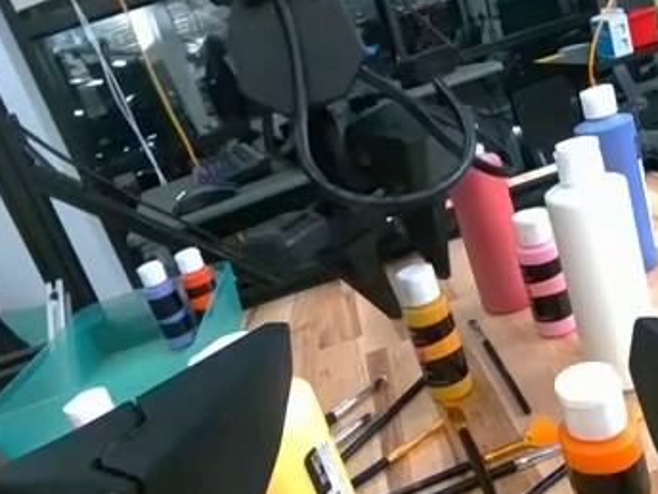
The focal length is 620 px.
### If we cropped this photo down to only its right half, would the pink bottle located at column 536, row 257 still be in it?
Yes

### Pushing a blind up over this picture from the bottom, which disappears first: the pink bottle located at column 536, row 257 or the orange-and-black striped bottle located at column 599, row 429?
The orange-and-black striped bottle

